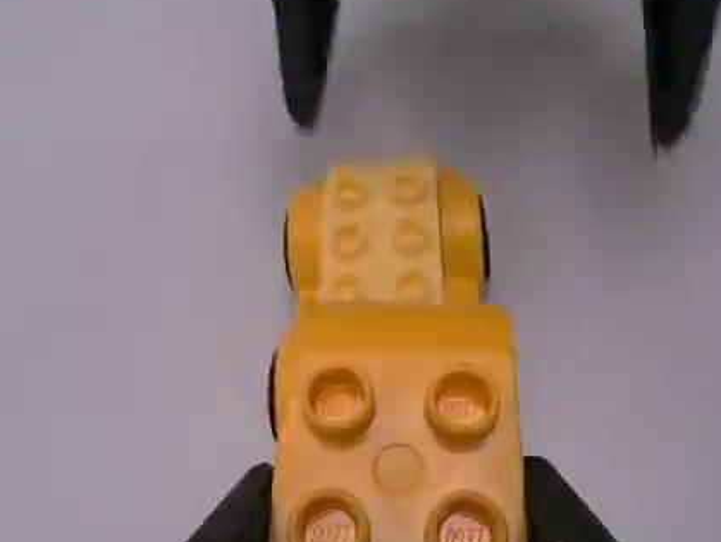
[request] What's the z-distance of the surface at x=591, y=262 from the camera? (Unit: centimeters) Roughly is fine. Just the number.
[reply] 21
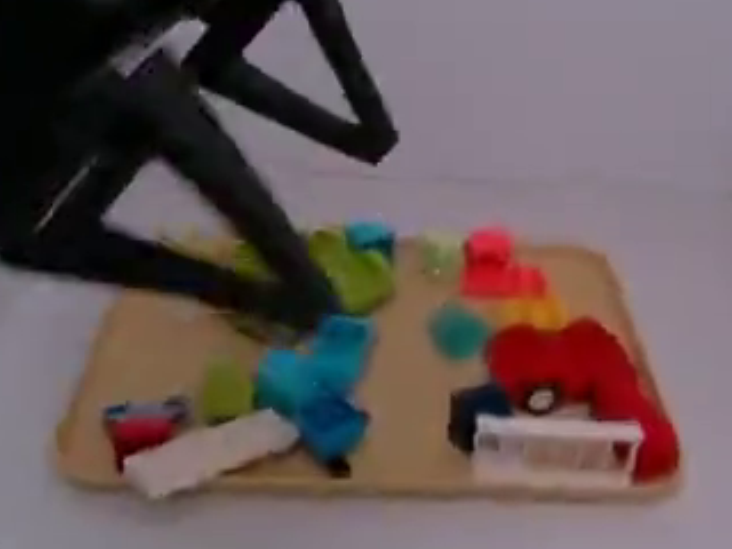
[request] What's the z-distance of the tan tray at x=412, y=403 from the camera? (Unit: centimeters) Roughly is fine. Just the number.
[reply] 59
